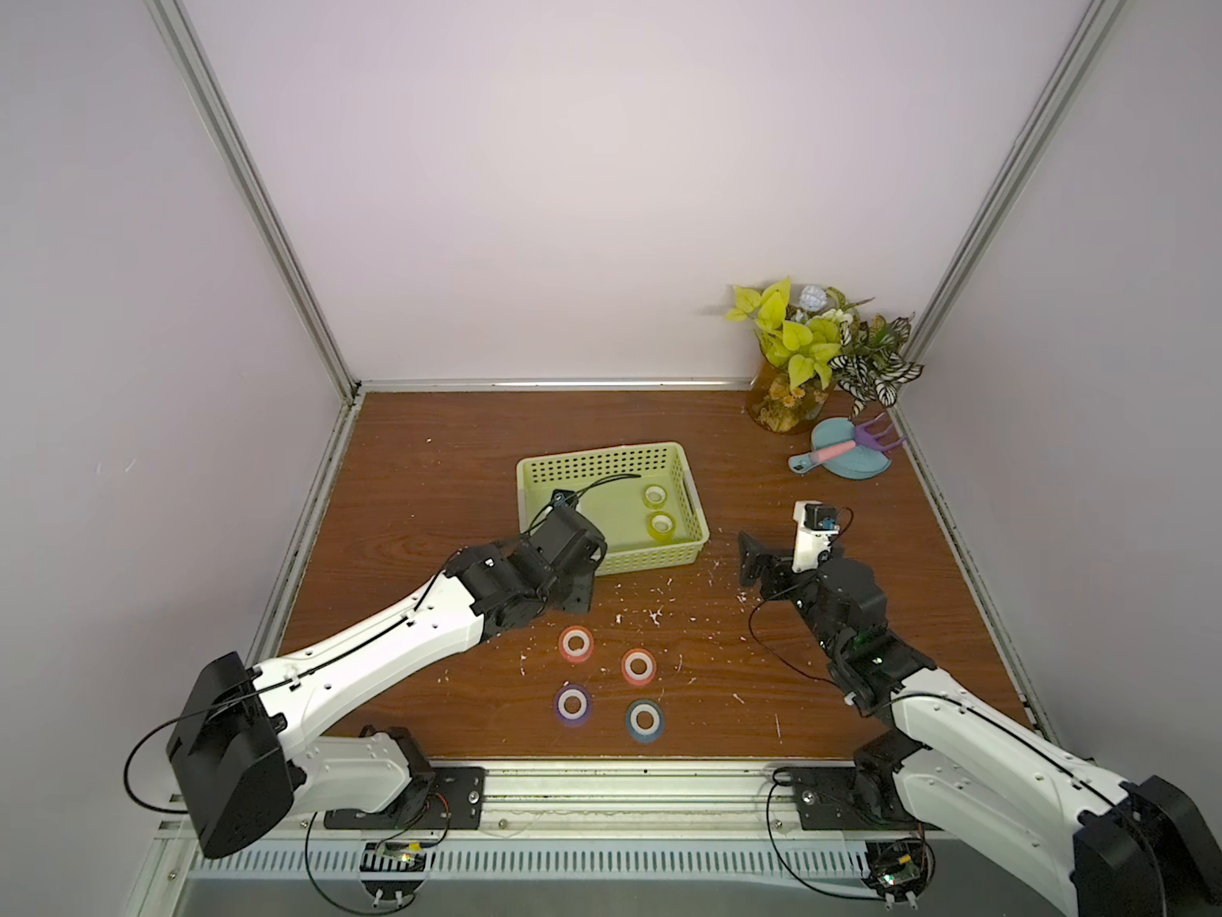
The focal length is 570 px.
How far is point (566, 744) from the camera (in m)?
0.795
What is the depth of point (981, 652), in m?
0.884
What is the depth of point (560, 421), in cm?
117.7
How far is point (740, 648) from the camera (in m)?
0.880
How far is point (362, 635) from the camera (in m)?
0.477
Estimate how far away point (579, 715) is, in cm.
81.1
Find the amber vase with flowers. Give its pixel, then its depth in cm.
(781, 406), 110.4 cm
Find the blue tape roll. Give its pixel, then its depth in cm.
(645, 717), 81.2 cm
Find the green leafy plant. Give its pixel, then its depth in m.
(860, 359), 0.913 m
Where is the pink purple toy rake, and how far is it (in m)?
(863, 439), 1.133 m
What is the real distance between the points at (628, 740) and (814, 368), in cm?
62.9
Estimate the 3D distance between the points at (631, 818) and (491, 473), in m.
0.609
